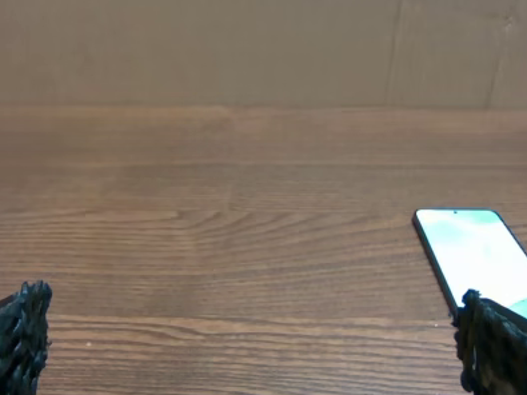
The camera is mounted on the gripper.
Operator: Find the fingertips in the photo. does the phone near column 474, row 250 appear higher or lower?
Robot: In the photo, the phone near column 474, row 250 appears higher than the fingertips.
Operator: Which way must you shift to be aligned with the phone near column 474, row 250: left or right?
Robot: Right, judging by the image.
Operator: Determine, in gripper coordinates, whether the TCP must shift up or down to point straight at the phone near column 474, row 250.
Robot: Shift down.
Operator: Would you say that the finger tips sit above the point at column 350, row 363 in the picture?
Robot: Yes.
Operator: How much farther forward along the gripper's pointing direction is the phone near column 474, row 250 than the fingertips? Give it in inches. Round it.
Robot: About 8 inches, forward only.
